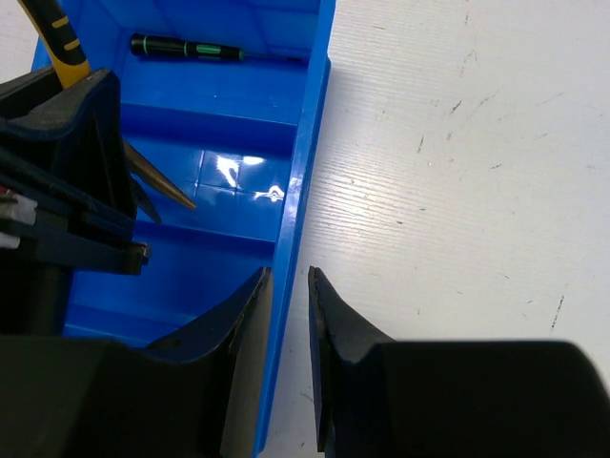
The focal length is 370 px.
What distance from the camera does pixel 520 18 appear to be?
0.318 metres

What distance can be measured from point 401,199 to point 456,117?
84 mm

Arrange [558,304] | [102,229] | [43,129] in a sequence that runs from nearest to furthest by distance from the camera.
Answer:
1. [43,129]
2. [102,229]
3. [558,304]

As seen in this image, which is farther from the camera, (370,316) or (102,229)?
(370,316)

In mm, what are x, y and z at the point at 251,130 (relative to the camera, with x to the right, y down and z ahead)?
(-43, -82, 294)

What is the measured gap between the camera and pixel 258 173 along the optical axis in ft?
1.045

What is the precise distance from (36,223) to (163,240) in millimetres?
221

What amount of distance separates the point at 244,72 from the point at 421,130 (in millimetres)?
163

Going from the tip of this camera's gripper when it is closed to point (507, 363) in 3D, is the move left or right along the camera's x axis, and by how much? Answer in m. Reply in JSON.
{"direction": "right", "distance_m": 0.024}

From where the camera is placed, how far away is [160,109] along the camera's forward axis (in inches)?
11.32

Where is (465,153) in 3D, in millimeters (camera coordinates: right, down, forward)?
(134, -68, 311)

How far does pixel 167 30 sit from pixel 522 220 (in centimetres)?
33.8

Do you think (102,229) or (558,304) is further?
(558,304)

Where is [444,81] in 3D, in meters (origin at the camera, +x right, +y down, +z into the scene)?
(0.120, -0.131, 0.318)

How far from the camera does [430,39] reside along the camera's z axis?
0.322 meters

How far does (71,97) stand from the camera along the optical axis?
0.496 ft

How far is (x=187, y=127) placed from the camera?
0.310 m

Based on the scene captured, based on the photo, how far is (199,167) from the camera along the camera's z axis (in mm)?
323

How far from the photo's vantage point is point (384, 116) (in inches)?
12.55

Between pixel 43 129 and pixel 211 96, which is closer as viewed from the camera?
pixel 43 129

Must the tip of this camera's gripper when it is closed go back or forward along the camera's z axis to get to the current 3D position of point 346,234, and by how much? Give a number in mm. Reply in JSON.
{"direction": "forward", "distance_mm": 163}

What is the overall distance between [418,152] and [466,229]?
0.075 meters

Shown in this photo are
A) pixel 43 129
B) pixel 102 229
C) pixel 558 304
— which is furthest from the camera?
pixel 558 304

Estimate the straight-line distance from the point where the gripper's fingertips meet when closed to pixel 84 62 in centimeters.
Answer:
13.8

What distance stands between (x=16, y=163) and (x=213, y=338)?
0.247 ft

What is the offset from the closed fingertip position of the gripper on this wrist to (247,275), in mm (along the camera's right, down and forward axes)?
(-42, 17, 162)

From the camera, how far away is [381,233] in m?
0.310
